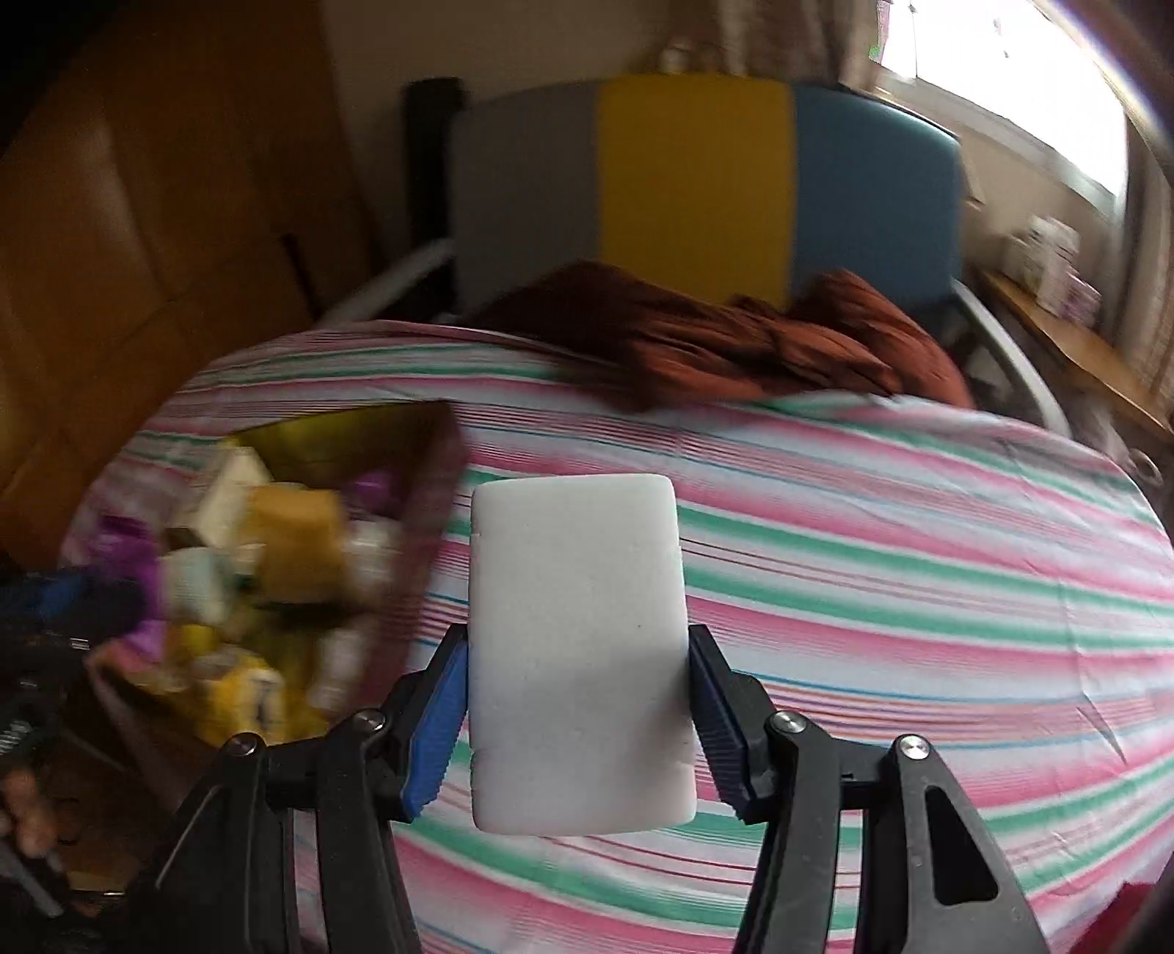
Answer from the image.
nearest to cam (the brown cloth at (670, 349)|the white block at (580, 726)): white block
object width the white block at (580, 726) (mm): 54
